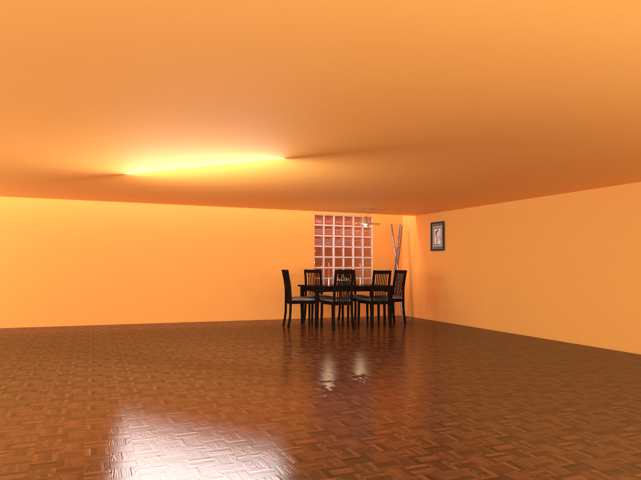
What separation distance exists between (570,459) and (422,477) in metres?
0.73

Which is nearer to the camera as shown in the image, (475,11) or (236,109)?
(475,11)

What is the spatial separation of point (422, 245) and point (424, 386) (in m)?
5.39

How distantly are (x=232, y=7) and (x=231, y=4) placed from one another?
0.03 meters

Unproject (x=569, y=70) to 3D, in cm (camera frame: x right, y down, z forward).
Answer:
(109, -74, 242)

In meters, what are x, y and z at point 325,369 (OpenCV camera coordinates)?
(0.04, 1.07, 4.60)

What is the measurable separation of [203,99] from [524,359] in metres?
3.86

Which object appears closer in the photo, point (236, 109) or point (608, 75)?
point (608, 75)

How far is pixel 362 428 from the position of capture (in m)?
2.92

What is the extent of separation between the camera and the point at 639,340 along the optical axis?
18.1 feet

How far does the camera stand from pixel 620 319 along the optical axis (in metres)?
5.71

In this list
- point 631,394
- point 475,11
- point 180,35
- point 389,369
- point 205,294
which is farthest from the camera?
point 205,294

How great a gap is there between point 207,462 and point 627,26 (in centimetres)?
238

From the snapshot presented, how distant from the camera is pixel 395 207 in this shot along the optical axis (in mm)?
8124

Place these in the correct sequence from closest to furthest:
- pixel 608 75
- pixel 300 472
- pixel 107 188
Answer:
pixel 300 472 → pixel 608 75 → pixel 107 188

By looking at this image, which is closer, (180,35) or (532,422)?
(180,35)

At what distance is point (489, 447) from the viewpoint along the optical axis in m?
2.62

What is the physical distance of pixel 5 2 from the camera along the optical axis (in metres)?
1.82

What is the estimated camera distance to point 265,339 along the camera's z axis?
6.41m

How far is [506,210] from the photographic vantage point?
732 cm

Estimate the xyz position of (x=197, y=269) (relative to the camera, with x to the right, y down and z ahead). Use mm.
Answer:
(-1858, 449, 8387)

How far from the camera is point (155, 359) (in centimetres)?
501

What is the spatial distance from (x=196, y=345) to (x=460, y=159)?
334 centimetres
